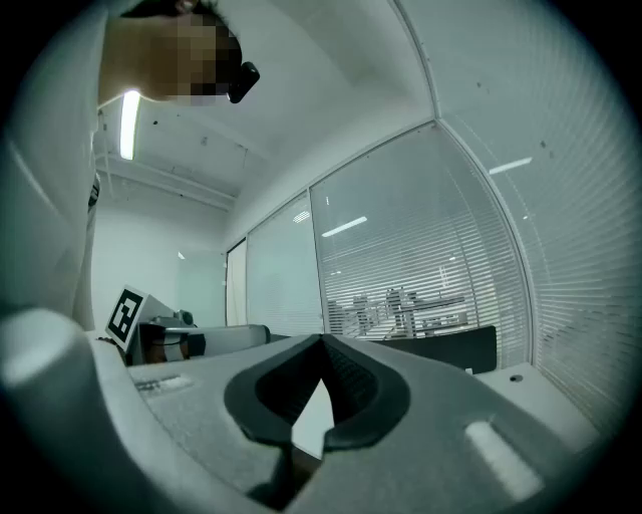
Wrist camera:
Which one's nearer, point (213, 298) or point (305, 309)? Answer: Point (305, 309)
How far from the camera would you say point (190, 192) is? Answer: 1953 mm
Please report the distance between the lens and point (184, 207). Answer: 1957 mm
Quick one: depth of point (207, 331)? Answer: 103 mm
